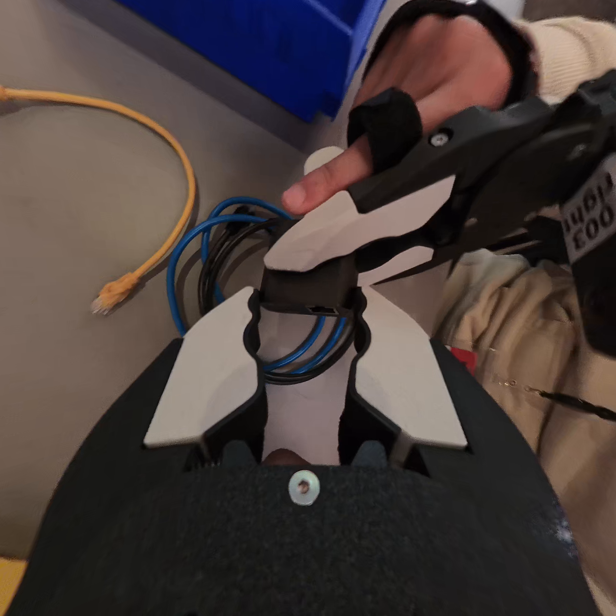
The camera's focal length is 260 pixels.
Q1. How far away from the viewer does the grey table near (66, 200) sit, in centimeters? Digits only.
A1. 20

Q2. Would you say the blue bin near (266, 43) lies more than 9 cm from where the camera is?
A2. Yep.

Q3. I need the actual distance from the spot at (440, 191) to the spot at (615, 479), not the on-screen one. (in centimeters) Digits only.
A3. 35

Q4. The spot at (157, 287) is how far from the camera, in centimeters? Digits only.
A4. 22

